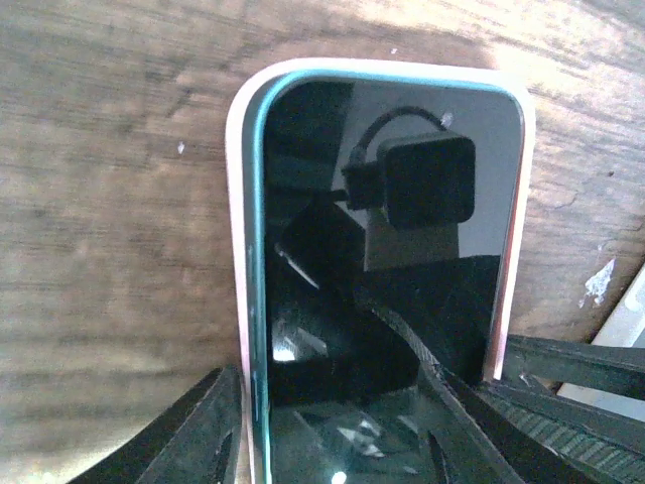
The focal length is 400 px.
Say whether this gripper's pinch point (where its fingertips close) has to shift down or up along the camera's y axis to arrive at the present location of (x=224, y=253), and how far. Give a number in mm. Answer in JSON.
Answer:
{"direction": "up", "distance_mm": 33}

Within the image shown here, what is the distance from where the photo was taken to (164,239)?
0.082 m

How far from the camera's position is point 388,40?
3.54 inches

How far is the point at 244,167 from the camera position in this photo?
7.8 centimetres

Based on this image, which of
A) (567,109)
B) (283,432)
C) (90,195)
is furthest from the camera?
(567,109)

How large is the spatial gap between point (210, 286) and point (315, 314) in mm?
25

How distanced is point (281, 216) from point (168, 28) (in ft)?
0.133

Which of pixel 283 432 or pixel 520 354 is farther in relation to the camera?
pixel 520 354

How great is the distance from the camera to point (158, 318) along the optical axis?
86 millimetres

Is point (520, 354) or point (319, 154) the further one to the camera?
point (520, 354)

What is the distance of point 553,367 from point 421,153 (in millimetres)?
80

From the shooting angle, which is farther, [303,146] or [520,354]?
[520,354]

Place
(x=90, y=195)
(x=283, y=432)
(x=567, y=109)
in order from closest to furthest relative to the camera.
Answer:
(x=90, y=195), (x=283, y=432), (x=567, y=109)

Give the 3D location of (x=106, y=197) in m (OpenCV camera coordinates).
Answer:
(-0.042, -0.009, 0.075)

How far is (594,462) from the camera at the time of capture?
92mm

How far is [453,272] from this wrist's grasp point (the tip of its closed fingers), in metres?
0.042

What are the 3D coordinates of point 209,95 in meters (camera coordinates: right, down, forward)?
(-0.023, -0.030, 0.078)

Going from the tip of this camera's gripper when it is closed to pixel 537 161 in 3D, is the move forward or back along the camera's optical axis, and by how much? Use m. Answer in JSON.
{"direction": "forward", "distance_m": 0.025}

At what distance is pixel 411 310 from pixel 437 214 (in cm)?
2.4

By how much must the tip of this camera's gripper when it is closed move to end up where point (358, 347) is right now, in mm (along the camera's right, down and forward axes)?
(7, -10, 0)

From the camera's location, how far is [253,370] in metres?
0.090

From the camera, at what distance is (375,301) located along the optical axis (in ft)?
0.306

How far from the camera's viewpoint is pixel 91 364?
83 millimetres

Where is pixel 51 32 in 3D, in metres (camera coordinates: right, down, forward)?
(-0.046, -0.036, 0.066)

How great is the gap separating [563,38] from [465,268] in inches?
2.87

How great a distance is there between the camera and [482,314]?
10.6 cm

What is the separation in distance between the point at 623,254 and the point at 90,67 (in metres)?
0.182
